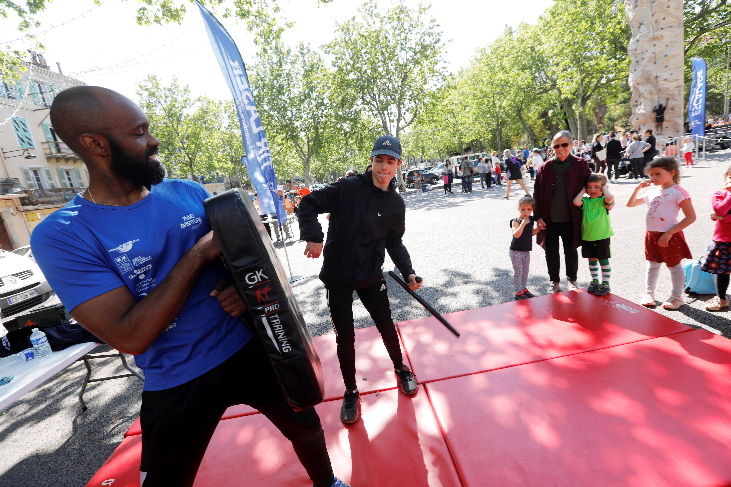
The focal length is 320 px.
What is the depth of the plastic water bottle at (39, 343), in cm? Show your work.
Opposite edges: (34, 328), (44, 358)
True size ≈ 28.4 cm
Size in pixels = √((44 − 34)² + (358 − 328)²) = 32 px
Distance = focal length × true size / size in pixels = 320 × 28.4 / 32 = 284.0 cm
